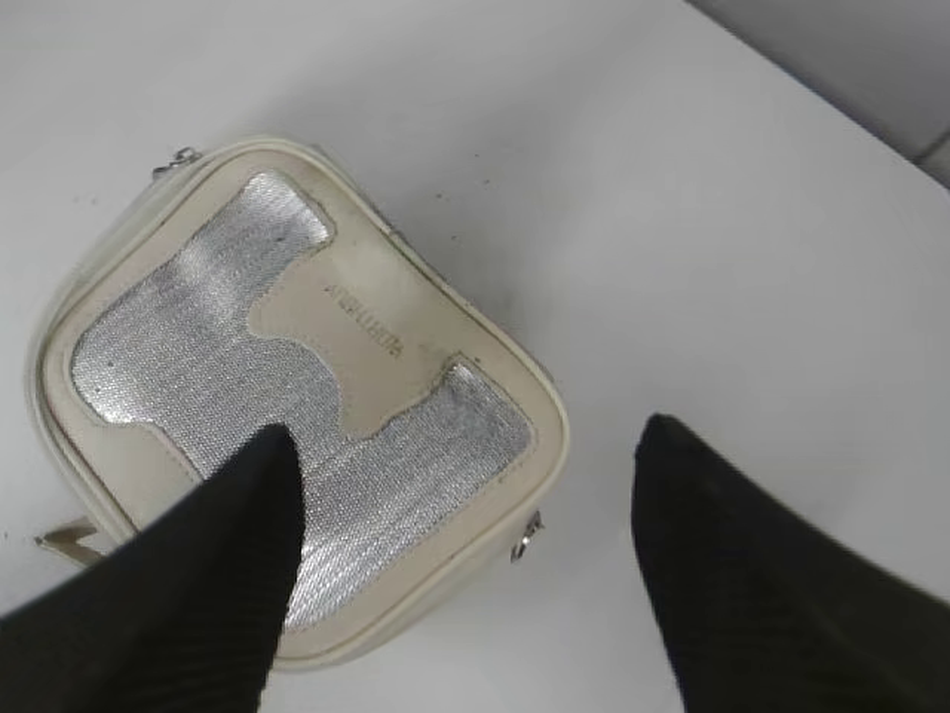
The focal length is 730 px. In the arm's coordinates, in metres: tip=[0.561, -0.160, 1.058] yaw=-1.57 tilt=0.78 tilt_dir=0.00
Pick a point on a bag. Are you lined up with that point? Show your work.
Bag: pixel (299, 403)
Spot straight below the gripper: (465, 536)
Error right in the picture ≈ -0.057 m
Error up in the picture ≈ 0.046 m
Picture right, in the arm's axes = (cos(yaw), sin(yaw)) = (cos(-1.57), sin(-1.57)) = (0.001, -1.000)
Picture up, in the arm's axes = (-sin(yaw), cos(yaw)) = (1.000, 0.001)
Move = error right × picture right + error up × picture up = -0.057 × (0.001, -1.000) + 0.046 × (1.000, 0.001) = (0.046, 0.057) m
New position = tip + move = (0.561, -0.160) + (0.046, 0.057) = (0.607, -0.103) m
Length of the move = √(0.046² + 0.057²) = 0.073 m
Lined up (within 0.02 m)? 0.073 ≥ 0.02, so no
